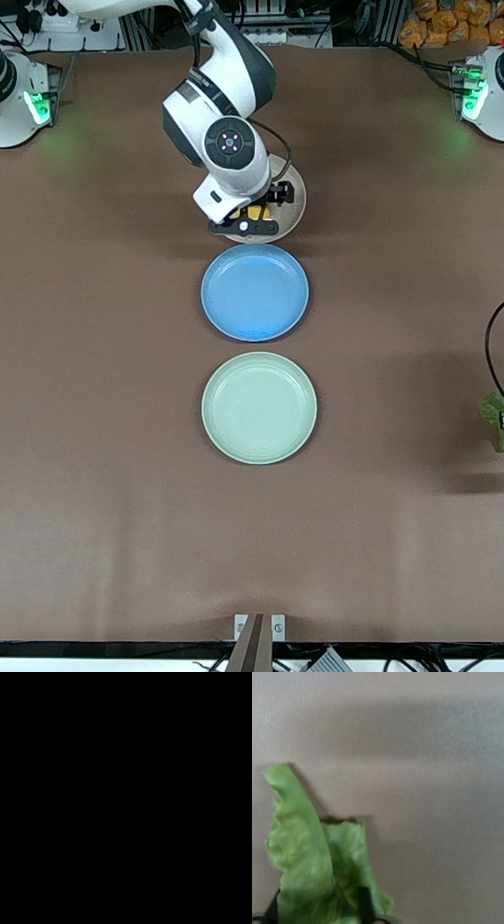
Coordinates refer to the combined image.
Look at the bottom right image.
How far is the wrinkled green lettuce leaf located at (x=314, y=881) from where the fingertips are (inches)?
1.2 inches
